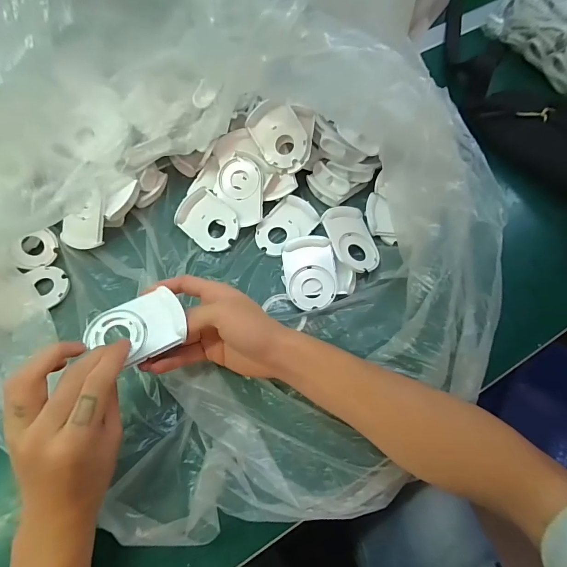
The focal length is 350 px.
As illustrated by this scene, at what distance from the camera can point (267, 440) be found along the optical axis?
323 millimetres

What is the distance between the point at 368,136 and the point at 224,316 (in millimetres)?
256

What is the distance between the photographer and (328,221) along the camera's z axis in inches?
16.02

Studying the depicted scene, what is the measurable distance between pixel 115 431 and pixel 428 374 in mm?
281

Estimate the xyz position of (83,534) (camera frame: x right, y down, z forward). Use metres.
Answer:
(-0.150, 0.187, 0.265)

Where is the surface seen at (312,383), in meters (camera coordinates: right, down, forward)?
(0.026, 0.087, 0.311)

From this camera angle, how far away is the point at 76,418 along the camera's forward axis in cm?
23.6

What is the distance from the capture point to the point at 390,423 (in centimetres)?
30.5

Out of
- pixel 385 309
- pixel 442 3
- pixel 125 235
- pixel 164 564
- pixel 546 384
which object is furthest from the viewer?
pixel 546 384

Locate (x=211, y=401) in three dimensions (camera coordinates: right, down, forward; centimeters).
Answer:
(-7.1, 11.5, 34.7)

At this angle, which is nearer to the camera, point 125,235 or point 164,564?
point 164,564

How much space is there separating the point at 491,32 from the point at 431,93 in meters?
0.439

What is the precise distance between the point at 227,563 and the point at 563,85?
2.386ft

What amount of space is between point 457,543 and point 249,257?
17.19 inches

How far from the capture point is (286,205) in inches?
17.43

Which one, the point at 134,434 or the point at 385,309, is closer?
the point at 134,434

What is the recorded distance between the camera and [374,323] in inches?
15.37

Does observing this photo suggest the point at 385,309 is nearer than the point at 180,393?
No

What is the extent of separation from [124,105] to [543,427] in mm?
1325

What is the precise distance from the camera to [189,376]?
357 mm

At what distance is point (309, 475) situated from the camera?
32.0 cm

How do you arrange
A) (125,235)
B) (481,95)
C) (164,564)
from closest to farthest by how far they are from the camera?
(164,564), (125,235), (481,95)

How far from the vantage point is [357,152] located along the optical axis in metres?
0.413
